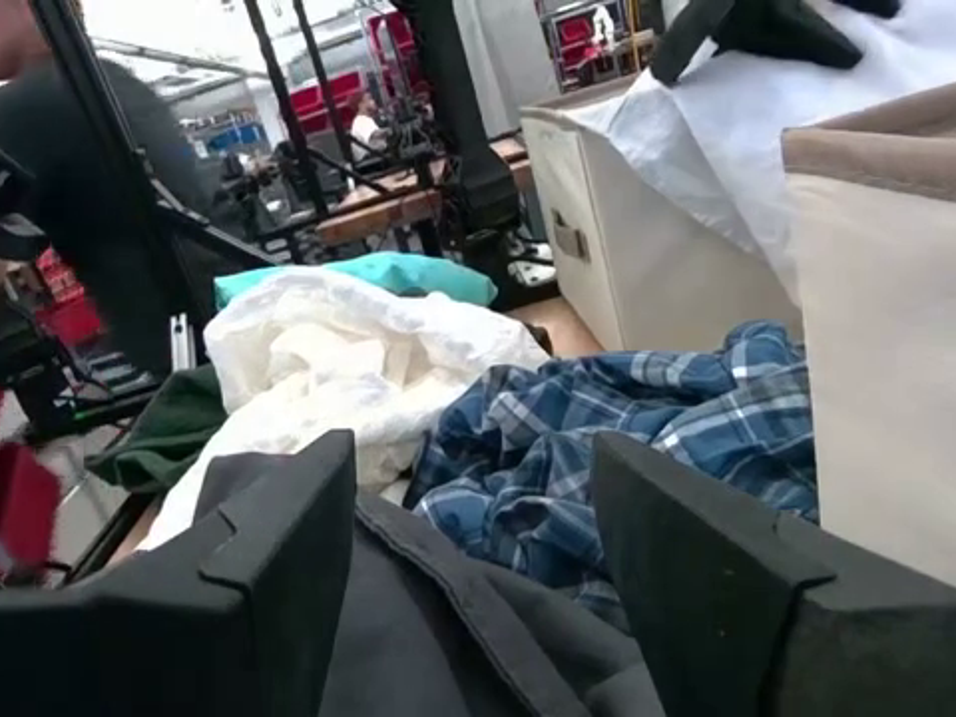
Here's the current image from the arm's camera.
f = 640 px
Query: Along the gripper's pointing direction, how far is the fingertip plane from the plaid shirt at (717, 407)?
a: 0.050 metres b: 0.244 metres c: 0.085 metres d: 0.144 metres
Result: d
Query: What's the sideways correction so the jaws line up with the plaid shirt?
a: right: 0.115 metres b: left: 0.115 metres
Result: a
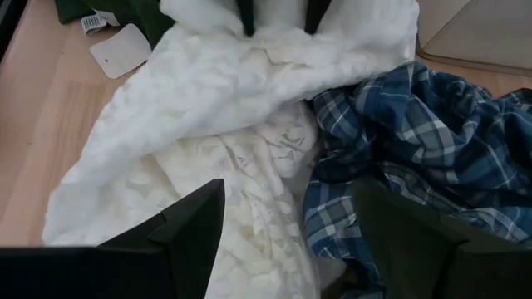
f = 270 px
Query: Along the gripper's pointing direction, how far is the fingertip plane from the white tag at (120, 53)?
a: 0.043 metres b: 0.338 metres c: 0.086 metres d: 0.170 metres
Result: d
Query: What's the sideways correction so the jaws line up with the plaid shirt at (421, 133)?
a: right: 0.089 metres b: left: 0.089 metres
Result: a
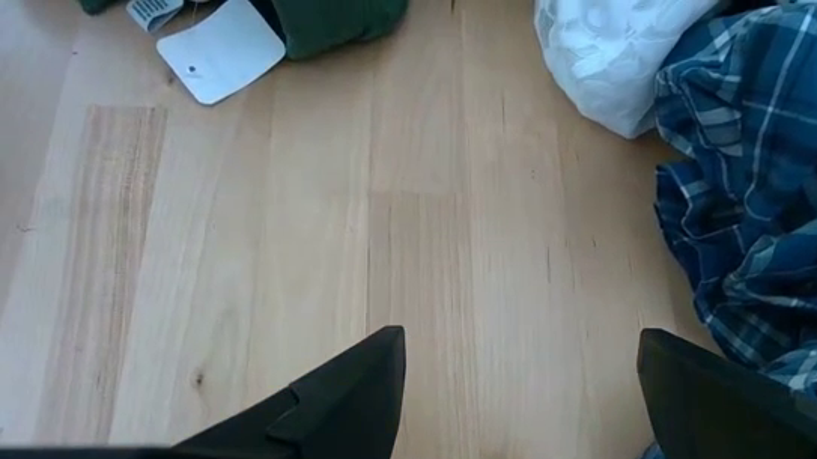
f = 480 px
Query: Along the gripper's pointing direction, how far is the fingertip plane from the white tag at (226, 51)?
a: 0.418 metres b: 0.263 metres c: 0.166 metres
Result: c
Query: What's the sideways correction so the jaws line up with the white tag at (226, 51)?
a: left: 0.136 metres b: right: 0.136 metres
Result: a
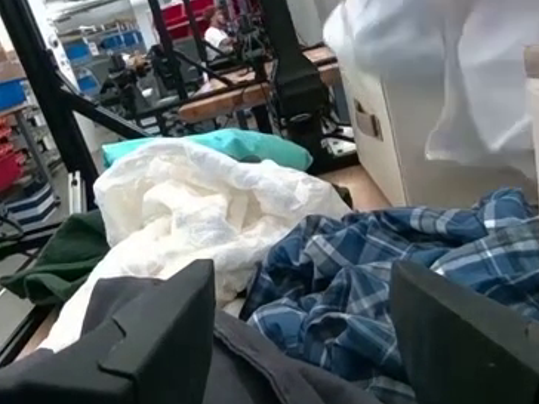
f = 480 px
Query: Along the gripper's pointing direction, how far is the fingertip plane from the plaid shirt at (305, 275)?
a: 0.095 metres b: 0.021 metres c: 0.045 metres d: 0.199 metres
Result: d
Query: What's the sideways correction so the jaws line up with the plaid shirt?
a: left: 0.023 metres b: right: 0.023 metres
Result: b
